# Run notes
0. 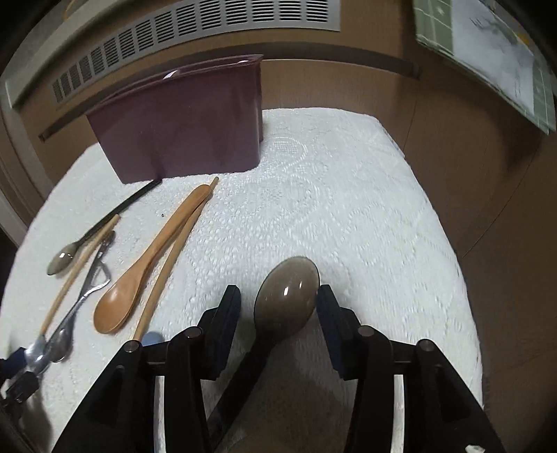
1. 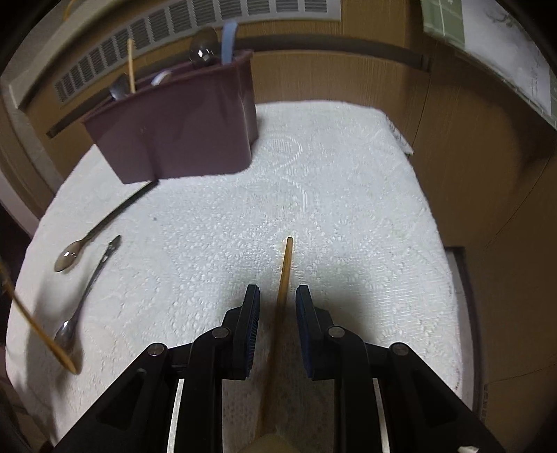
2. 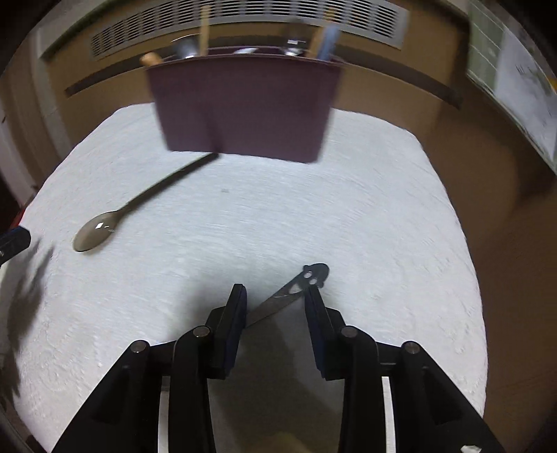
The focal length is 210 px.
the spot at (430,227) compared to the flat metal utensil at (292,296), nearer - the flat metal utensil at (292,296)
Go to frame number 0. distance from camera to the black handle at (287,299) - 4.1 in
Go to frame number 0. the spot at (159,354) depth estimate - 2.7 in
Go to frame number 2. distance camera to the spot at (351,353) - 2.6 in
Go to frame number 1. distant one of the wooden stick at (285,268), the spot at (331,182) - the spot at (331,182)
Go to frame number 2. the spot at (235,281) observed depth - 5.1 in
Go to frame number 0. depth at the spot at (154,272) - 5.4 in
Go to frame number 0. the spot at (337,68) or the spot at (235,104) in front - the spot at (235,104)
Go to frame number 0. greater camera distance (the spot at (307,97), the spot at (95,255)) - the spot at (307,97)
